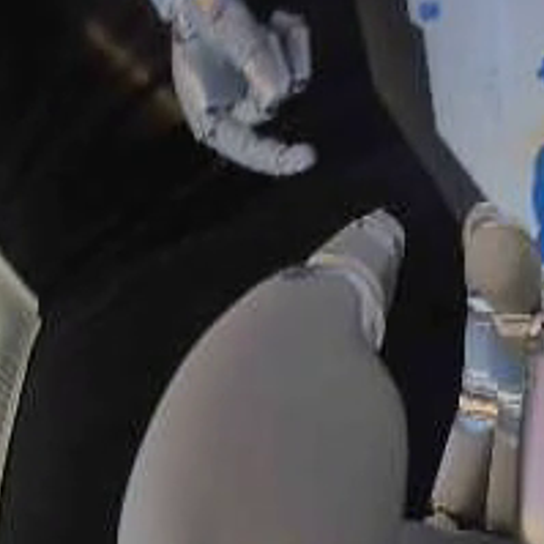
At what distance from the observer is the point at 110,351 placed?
1.181 meters

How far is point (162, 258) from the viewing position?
131.6 cm

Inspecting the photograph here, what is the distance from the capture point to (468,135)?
1.002 feet

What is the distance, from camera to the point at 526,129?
7.82 inches

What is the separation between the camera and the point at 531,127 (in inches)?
7.51

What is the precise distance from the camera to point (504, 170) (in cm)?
25.3

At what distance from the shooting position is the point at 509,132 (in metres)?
0.224

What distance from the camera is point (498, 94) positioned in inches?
8.68

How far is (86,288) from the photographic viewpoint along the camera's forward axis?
1.554 meters

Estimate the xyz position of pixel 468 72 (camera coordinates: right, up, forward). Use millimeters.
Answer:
(151, 138, 261)
